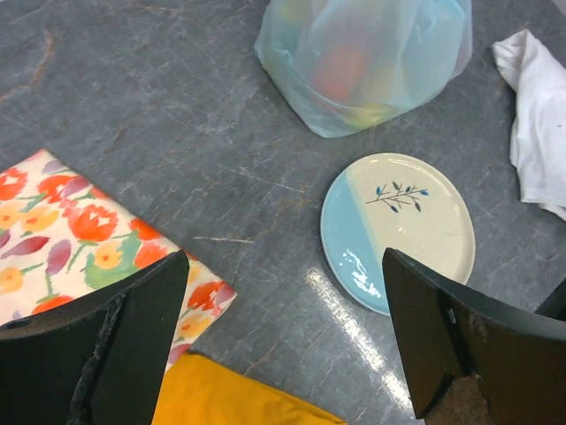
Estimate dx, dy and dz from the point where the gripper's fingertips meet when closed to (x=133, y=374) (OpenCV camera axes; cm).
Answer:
(-4.1, 2.6, -5.3)

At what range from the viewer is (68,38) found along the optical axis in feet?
1.37

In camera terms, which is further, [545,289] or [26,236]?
[545,289]

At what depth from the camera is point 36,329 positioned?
6.8 centimetres

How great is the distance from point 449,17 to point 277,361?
39.5 centimetres

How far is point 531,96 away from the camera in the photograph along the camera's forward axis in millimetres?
511

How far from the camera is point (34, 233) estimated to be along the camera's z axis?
32.9 centimetres

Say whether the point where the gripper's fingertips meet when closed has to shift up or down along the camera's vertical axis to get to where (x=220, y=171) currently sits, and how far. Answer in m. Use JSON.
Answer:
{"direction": "up", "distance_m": 0.069}

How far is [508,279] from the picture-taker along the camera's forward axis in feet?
1.52

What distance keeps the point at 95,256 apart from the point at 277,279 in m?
0.19

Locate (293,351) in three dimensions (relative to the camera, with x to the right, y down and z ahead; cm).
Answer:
(0.6, 15.3, 38.3)

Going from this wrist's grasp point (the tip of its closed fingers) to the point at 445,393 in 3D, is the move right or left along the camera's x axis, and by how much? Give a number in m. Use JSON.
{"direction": "right", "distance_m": 0.043}

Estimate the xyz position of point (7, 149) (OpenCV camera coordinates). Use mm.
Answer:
(-306, -70, 373)

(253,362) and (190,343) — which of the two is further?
(253,362)

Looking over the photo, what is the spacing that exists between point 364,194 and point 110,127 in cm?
31.5

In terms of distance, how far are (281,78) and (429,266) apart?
296 mm

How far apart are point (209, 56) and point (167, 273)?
0.40 m

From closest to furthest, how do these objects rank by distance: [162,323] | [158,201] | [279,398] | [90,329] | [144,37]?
[90,329] → [162,323] → [279,398] → [158,201] → [144,37]

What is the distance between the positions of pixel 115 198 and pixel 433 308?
14.68 inches

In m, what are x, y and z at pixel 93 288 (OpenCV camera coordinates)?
(-0.187, 0.072, 0.331)

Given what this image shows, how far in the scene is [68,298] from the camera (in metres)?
0.33

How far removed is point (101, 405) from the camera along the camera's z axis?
80 millimetres

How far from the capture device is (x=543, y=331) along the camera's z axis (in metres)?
0.07

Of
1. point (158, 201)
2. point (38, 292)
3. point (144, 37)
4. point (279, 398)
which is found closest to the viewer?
point (38, 292)

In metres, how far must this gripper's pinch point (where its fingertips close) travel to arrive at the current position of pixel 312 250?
0.27

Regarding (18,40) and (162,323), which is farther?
(18,40)

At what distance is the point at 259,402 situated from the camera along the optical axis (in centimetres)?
35.1
